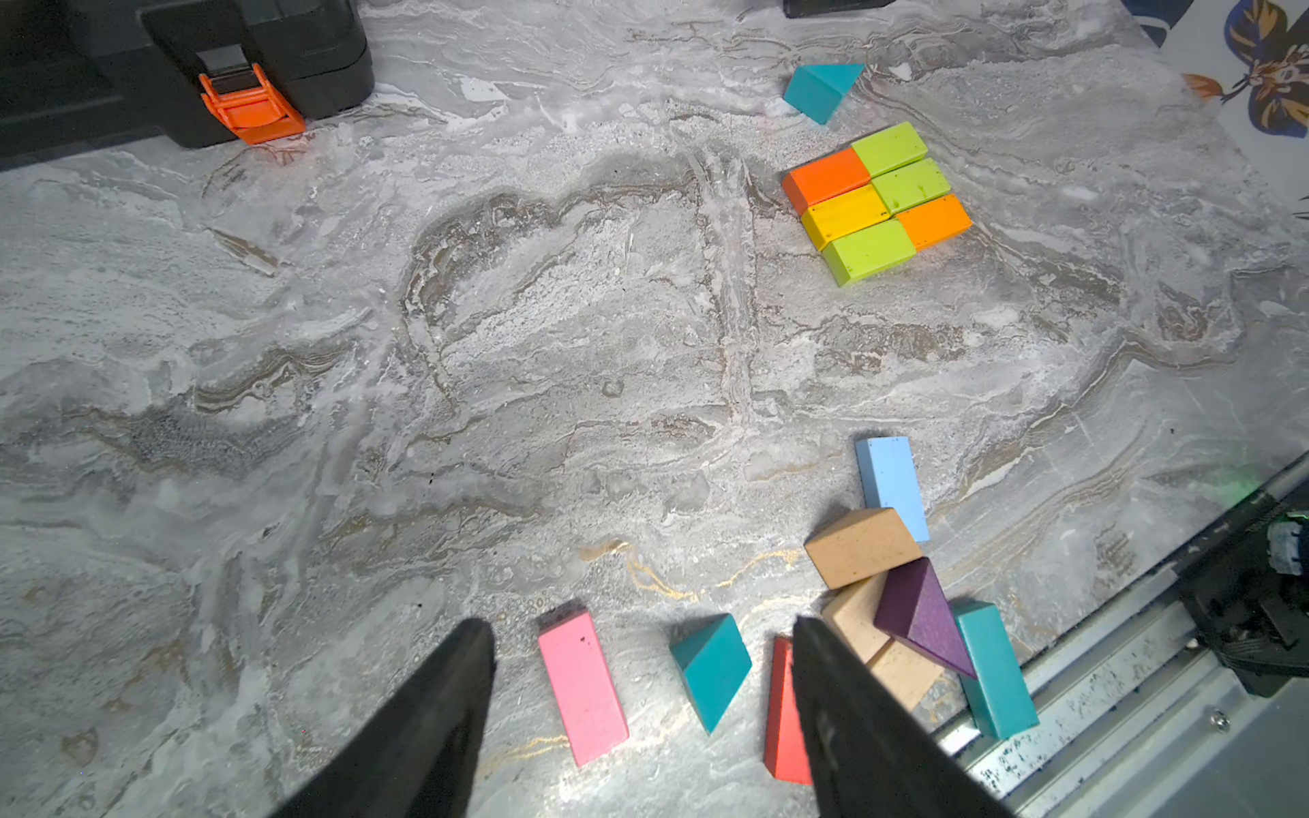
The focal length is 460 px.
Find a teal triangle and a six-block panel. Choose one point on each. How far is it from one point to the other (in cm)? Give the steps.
Teal triangle: at (823, 91), depth ≈ 35.2 cm
Six-block panel: at (875, 202), depth ≈ 33.7 cm
Offset across the image ≈ 9.1 cm
Depth offset = 35.2 - 33.7 = 1.5 cm
Straight-line distance = √(offset across the image² + depth offset²) = √(9.1² + 1.5²) = 9.2 cm
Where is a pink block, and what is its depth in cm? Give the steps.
Pixel: (582, 686)
Edges: (553, 691), (610, 673)
Size in the image = √((610 - 553)² + (691 - 673)²) = 60 px
Actual size ≈ 3.0 cm
Depth = focal length · actual size / size in the image = 460 · 3.0 / 60 = 23.0 cm
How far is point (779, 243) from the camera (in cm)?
33.6
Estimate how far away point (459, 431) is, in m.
0.27
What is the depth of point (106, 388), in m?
0.26
